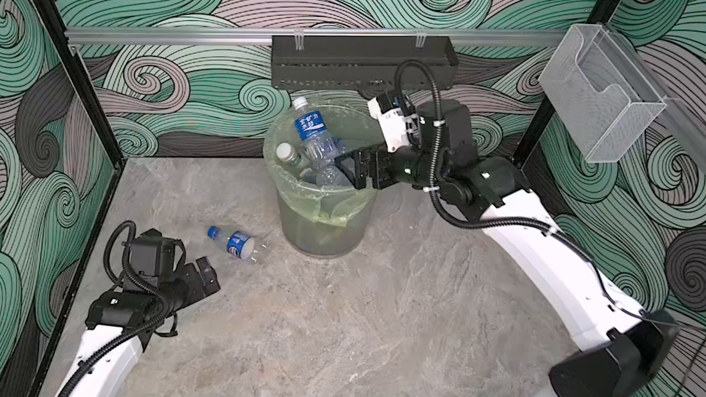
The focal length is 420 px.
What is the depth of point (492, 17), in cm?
95.2
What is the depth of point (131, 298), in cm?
55.6
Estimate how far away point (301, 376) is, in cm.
84.5
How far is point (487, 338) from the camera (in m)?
0.90
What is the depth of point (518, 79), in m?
1.08
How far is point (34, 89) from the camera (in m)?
0.90
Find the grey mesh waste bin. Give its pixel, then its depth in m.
(309, 234), 0.965 m
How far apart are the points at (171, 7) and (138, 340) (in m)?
0.73
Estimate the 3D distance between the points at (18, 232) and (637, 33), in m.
1.30
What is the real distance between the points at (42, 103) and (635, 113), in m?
1.18
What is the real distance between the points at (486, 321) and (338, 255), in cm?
35.3
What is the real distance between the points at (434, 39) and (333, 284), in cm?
60.2
